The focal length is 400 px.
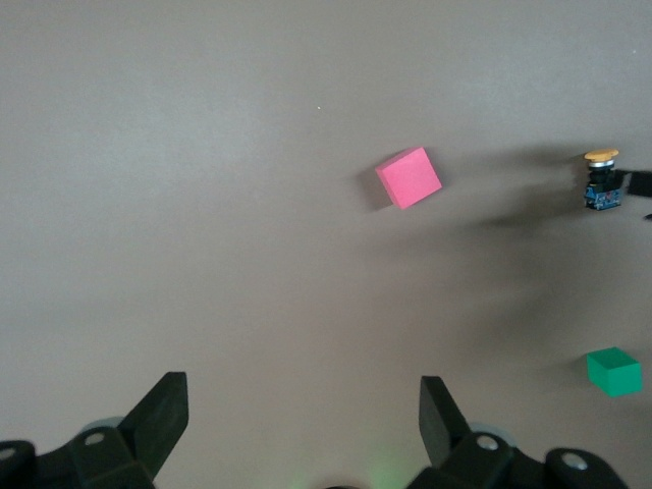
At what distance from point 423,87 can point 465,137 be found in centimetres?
9.1

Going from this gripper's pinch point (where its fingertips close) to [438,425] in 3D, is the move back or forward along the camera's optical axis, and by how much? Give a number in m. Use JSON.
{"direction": "back", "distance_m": 0.040}

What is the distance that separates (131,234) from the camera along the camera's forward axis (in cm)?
57.9

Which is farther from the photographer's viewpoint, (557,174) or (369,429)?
(369,429)

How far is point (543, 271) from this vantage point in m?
0.605

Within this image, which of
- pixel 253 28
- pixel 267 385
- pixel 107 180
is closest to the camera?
pixel 253 28

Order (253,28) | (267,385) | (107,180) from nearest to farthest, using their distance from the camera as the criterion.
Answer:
(253,28)
(107,180)
(267,385)

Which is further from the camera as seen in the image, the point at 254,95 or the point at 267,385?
the point at 267,385

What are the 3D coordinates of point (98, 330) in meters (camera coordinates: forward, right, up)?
(0.614, -0.362, -0.128)

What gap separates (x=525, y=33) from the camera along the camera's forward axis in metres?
0.523

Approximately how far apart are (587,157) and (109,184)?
2.211ft

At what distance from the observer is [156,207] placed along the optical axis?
569mm

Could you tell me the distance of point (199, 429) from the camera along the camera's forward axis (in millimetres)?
662

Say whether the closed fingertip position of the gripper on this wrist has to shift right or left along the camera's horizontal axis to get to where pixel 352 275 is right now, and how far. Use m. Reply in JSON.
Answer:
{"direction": "right", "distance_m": 0.046}

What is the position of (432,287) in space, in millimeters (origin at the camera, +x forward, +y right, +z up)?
(607, 159, -60)

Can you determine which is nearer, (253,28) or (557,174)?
(253,28)

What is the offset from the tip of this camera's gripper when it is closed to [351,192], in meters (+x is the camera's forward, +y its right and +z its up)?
(0.405, 0.043, 0.144)

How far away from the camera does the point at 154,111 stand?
0.538m

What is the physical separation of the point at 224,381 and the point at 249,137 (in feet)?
1.270

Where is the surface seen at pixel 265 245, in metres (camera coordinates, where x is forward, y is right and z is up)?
(0.586, -0.094, 0.006)

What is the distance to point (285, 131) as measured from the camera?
0.548 m

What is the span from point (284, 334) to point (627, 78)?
2.006 feet

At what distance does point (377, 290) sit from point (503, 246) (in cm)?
20.2

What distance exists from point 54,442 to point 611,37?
105.1cm

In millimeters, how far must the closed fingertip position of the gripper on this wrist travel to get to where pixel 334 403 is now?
527

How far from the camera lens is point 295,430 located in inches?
26.17

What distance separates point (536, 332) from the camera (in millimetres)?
629
